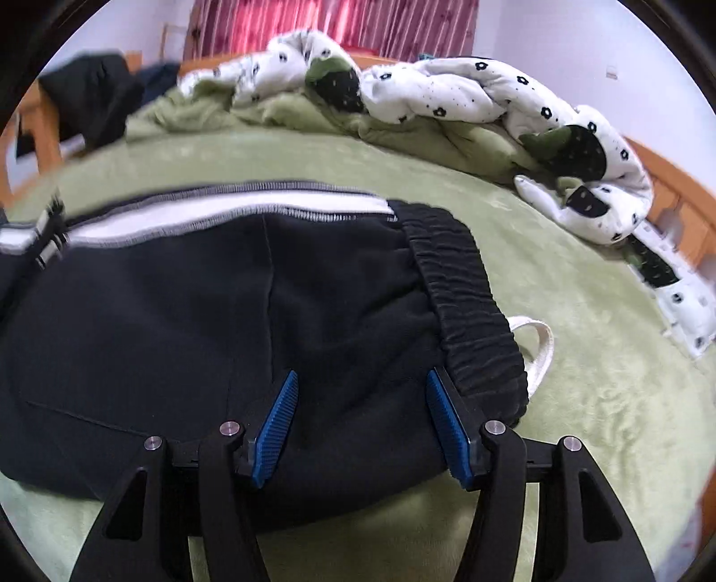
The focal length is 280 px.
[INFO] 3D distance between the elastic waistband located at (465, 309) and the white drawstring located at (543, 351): 3.0 inches
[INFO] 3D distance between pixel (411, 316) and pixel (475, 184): 18.0 inches
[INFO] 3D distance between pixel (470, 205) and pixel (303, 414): 14.7 inches
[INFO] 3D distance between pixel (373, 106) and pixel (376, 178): 9.5 inches
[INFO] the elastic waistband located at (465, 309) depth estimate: 5.0 inches
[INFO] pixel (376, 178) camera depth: 14.7 inches
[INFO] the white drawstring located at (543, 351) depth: 5.9 inches
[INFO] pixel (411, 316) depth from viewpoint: 4.9 inches
